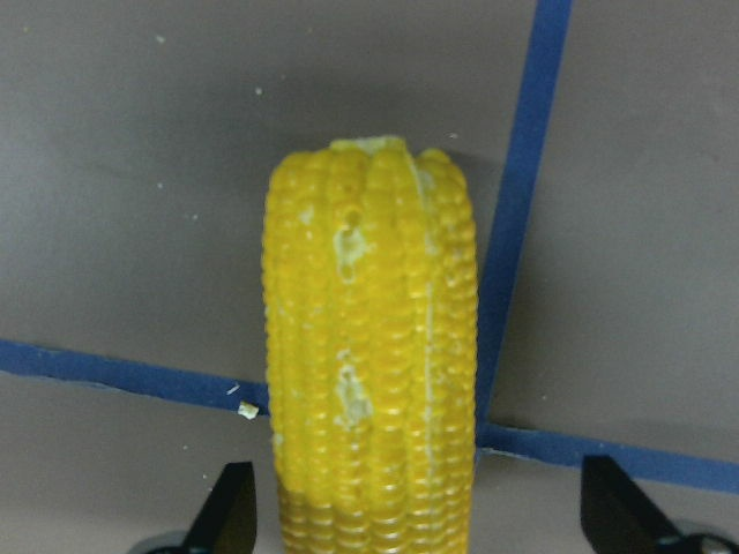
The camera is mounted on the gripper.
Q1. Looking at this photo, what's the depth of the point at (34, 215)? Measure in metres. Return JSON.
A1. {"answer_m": 0.155}

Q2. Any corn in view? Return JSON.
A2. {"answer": true}

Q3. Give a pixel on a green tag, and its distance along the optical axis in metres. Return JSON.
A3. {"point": null, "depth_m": null}

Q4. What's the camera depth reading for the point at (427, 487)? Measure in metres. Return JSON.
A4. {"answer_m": 0.118}

